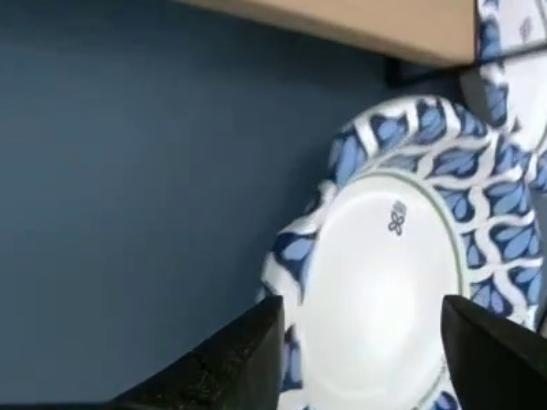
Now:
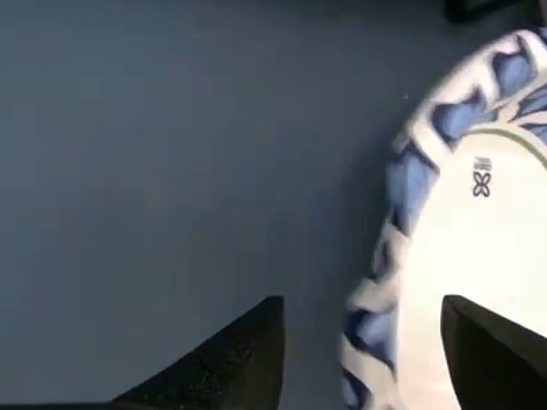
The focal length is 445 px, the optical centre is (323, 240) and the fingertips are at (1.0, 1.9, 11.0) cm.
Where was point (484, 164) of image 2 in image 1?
[401, 208]
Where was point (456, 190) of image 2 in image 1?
[375, 221]
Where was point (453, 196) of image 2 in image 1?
[372, 225]
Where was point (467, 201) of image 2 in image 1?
[383, 234]
